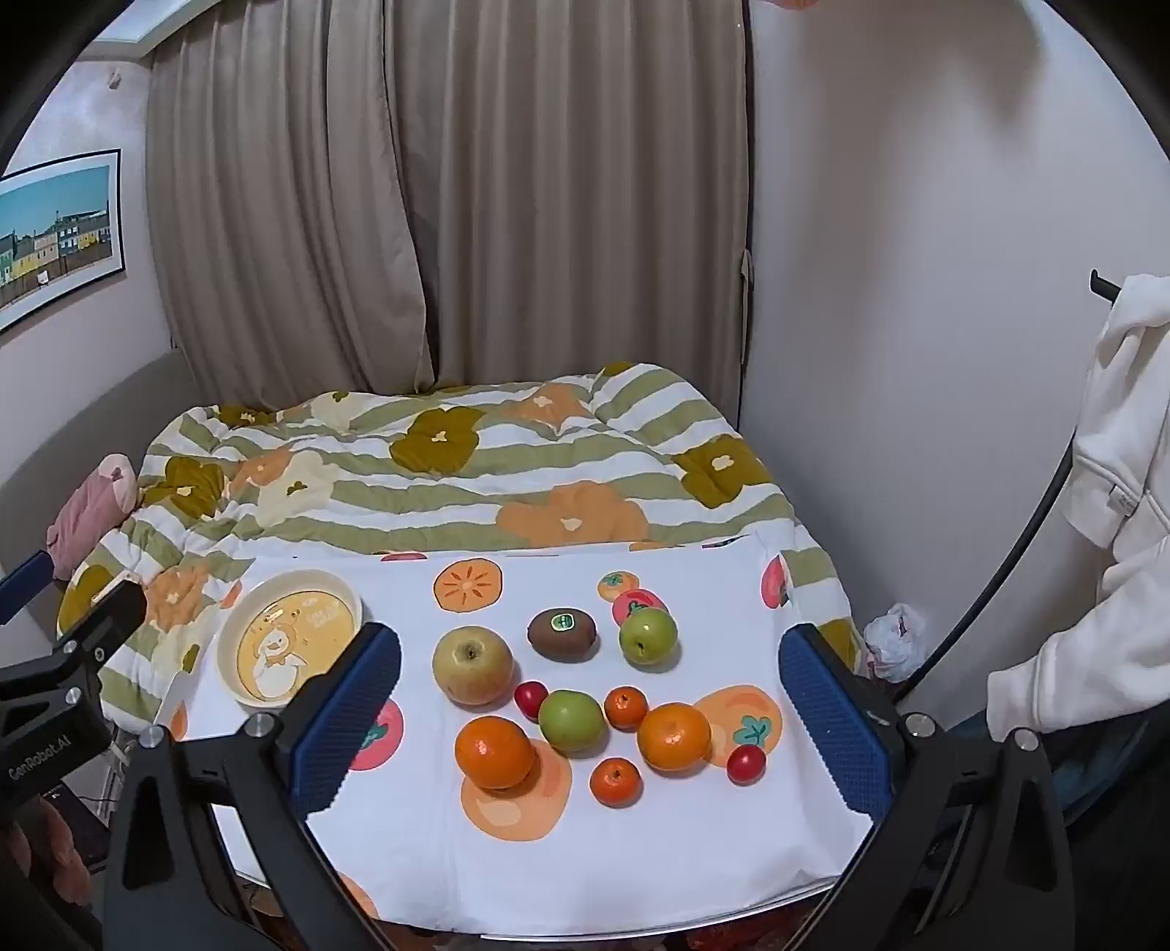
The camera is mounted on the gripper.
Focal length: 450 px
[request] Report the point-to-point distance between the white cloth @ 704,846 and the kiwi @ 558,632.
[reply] 23.3 cm
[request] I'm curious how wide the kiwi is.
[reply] 6.5 cm
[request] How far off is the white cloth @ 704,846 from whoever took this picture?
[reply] 25.8 cm
